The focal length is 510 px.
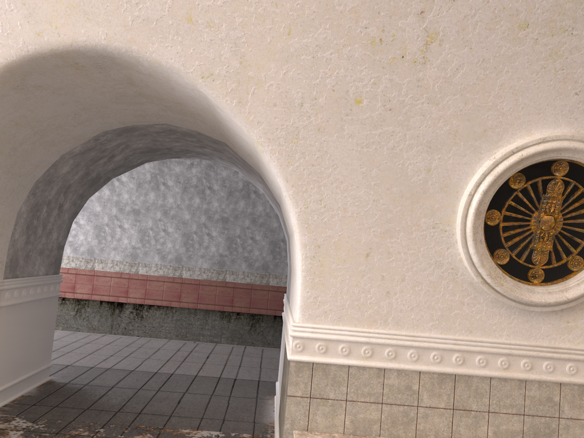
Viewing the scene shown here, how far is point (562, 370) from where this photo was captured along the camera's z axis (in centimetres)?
356

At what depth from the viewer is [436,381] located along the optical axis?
3526mm

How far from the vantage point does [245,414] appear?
5.29 m

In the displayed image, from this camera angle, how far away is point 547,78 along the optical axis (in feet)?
10.2

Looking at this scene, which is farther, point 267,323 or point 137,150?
point 267,323

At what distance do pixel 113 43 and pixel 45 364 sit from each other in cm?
424

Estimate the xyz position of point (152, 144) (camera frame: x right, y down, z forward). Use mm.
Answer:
(-1581, -844, 5734)

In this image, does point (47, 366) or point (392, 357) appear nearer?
point (392, 357)

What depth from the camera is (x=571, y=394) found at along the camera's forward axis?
3.55 metres

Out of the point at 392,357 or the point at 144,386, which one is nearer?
the point at 392,357

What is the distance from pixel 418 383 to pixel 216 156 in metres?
3.64

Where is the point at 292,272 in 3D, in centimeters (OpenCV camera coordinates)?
(0, 49, 461)

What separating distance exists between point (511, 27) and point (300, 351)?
2435 mm

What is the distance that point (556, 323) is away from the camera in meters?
3.58

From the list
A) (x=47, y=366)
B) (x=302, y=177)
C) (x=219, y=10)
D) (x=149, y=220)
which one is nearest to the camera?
(x=219, y=10)

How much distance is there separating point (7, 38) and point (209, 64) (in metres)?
1.22

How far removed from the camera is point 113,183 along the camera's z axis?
11.1 m

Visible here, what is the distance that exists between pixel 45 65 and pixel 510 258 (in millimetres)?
3575

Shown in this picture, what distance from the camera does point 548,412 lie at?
3.54m

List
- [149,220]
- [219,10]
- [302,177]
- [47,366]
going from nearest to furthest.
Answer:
[219,10] < [302,177] < [47,366] < [149,220]

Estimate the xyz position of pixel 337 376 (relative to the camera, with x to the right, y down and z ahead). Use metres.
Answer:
(0.32, 1.09, 3.51)

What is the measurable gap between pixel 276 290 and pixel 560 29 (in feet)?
30.6

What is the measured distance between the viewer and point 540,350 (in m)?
3.55
